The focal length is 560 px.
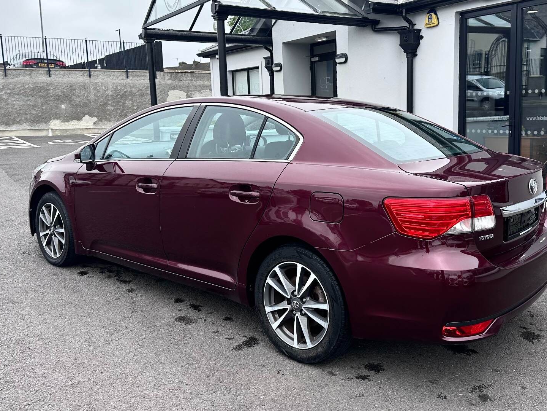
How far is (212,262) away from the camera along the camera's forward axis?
12.0 feet

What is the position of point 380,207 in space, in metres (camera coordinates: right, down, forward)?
(0.53, 0.01, 2.76)

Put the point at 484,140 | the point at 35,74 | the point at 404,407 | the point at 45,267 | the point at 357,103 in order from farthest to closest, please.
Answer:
1. the point at 35,74
2. the point at 484,140
3. the point at 45,267
4. the point at 357,103
5. the point at 404,407

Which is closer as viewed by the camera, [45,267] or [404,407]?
[404,407]

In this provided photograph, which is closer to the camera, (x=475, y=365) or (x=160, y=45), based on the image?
(x=475, y=365)

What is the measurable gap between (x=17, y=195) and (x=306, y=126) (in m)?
7.33

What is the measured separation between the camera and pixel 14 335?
3.68 meters

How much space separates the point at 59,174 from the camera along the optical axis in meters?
4.98

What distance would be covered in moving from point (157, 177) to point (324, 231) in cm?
152

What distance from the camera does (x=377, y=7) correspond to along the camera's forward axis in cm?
921

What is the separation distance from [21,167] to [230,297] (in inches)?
430

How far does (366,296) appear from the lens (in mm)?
2828

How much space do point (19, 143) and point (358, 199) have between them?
1957 cm

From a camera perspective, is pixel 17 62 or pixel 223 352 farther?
pixel 17 62

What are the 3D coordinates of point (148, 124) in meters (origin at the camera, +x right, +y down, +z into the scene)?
(-0.96, -0.63, 4.42)

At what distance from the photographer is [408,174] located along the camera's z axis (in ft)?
9.24

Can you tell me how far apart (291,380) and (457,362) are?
3.20 ft

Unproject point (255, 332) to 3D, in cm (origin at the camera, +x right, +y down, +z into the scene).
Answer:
(-12, 82, 367)

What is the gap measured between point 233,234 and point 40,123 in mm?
24098

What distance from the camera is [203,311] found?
13.3 feet

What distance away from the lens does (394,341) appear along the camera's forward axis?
2999mm

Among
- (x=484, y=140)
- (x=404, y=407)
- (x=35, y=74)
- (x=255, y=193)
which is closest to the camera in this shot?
(x=404, y=407)

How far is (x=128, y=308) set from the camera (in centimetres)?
414
